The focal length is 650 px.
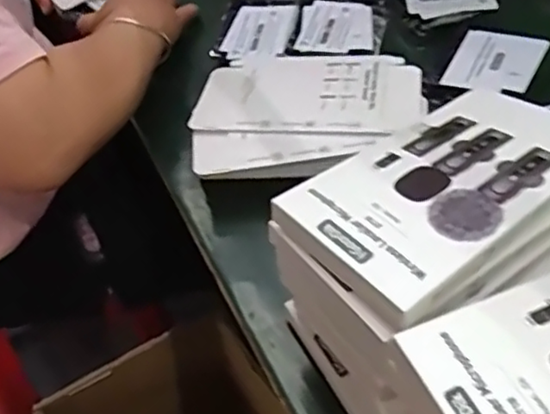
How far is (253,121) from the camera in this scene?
56.4cm

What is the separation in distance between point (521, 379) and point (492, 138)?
0.492 feet

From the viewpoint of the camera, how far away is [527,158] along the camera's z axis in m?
0.353

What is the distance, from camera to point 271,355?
17.80 inches

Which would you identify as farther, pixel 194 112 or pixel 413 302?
pixel 194 112

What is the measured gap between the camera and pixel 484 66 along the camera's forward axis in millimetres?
593

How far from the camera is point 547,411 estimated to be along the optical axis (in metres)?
0.261

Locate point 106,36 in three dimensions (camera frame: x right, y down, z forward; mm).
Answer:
(-149, -150, 571)

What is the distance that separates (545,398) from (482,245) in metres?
0.079

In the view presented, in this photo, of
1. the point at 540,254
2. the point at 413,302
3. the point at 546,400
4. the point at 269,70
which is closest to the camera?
the point at 546,400

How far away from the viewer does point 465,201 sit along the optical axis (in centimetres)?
33.5

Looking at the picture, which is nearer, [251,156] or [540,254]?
[540,254]

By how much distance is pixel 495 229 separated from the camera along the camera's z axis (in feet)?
1.049

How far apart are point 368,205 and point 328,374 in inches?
5.44

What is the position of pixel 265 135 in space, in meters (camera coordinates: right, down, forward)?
(-0.008, -0.060, 0.549)

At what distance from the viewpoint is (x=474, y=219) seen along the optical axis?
0.325 metres

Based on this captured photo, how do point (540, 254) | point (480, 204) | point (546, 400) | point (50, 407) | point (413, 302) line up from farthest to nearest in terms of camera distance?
point (50, 407), point (540, 254), point (480, 204), point (413, 302), point (546, 400)

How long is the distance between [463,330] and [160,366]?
699 mm

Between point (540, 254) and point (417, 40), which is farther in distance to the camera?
point (417, 40)

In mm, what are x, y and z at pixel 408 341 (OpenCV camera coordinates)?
(60, 61, 290)

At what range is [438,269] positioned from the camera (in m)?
0.307

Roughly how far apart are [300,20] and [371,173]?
0.360 m

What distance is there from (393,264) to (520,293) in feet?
0.197
